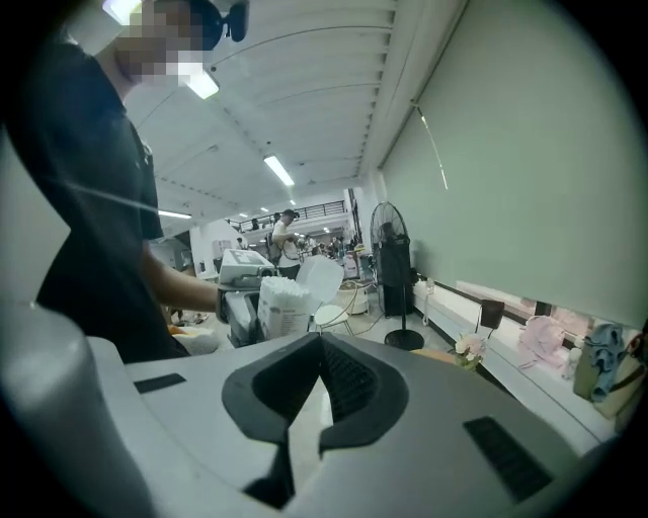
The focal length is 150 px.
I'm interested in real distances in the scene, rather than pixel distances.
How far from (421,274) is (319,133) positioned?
2.688 m

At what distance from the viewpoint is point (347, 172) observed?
3.520 meters

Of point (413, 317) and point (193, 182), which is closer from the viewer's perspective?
point (413, 317)

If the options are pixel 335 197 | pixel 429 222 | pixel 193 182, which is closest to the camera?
pixel 429 222

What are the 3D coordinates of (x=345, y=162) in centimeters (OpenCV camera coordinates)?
(50.8, -206.2, 303.6)

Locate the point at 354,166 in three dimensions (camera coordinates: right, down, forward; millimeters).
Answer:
(756, -2107, 3251)

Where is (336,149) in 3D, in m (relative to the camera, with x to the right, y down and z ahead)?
(0.263, -2.010, 2.525)

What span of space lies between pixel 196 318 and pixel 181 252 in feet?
12.218

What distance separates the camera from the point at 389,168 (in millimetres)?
2494

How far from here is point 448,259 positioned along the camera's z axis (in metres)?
1.456

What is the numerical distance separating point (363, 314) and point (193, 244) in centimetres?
591.4

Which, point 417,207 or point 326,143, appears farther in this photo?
point 326,143

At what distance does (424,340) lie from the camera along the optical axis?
132.0 cm

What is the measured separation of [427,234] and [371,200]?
1930mm

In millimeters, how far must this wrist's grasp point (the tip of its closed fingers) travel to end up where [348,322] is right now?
2188

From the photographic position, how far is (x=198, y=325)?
7.660 ft

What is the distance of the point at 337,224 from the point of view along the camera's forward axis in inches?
231.65

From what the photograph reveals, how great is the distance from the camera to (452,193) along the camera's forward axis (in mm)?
1214

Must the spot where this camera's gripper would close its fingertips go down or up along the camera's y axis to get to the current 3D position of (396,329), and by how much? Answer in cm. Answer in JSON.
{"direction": "down", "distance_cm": 83.8}

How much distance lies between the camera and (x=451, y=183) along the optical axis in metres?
1.190

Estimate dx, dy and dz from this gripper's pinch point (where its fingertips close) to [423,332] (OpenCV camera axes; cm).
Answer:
(115.9, 81.9, 134.3)

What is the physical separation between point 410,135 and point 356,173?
2140 millimetres

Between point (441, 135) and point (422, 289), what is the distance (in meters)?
1.778

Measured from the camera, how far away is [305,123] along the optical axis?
1.763m

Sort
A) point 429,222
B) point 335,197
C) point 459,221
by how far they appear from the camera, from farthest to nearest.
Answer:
point 335,197 > point 429,222 > point 459,221

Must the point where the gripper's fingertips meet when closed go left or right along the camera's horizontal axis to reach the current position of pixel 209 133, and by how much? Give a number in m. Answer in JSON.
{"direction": "left", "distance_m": 1.501}

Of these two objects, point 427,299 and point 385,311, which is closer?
point 427,299
